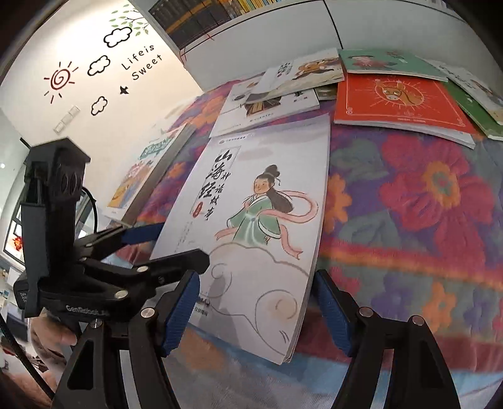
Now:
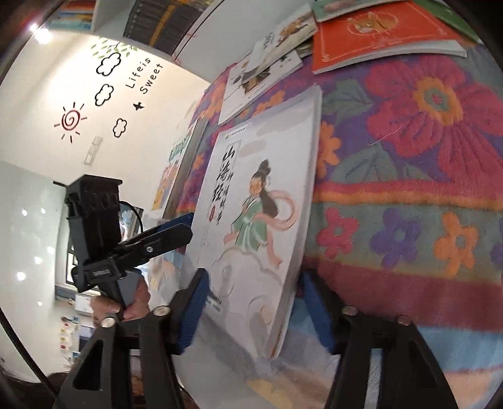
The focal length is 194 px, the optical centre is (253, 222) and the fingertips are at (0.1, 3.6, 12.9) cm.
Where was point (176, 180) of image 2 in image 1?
[147, 182]
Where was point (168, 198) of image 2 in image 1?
[132, 200]
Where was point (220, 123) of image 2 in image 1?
[211, 136]
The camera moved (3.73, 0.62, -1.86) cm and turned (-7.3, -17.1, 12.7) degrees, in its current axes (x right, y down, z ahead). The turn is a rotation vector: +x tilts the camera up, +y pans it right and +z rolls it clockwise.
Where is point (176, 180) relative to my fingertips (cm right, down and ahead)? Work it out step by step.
Same point in image 1: (147, 182)
Lens distortion: too large to triangulate
Estimated depth ≈ 31.7 cm
Right of the camera ≈ -13.6 cm
Down from the camera ≈ -7.4 cm
Offset = (right, down, depth) - fingertips = (-13.6, -7.4, 31.7) - (0.1, 3.6, 12.9) = (-13.7, -11.0, 18.8) cm
Between the fingers? no
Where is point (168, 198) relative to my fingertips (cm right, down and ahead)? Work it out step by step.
Same point in image 1: (132, 200)
Lens distortion: too large to triangulate
Estimated depth ≈ 31.3 cm
Right of the camera ≈ -15.0 cm
Down from the camera ≈ -4.2 cm
Offset = (right, down, depth) - fingertips = (-15.0, -4.2, 31.3) - (0.1, 3.6, 12.9) = (-15.1, -7.8, 18.4) cm
Between the fingers? no
